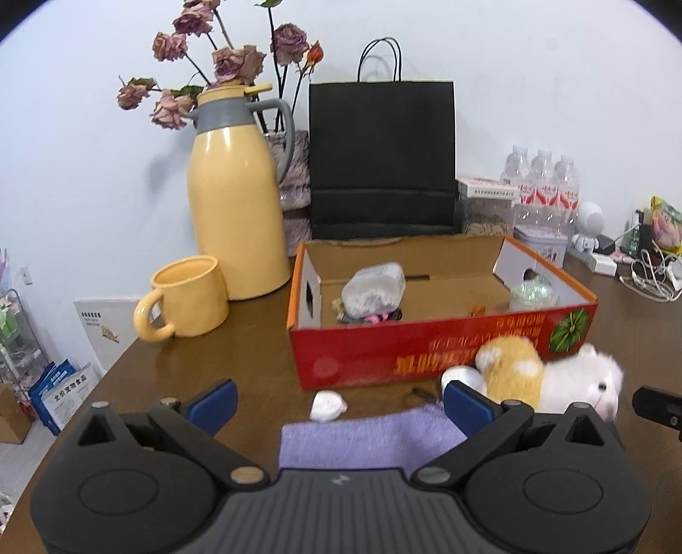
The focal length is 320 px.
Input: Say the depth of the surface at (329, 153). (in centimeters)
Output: 50.4 cm
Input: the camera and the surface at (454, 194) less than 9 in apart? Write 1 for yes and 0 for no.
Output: 0
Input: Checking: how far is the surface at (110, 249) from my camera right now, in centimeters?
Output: 76.7 cm
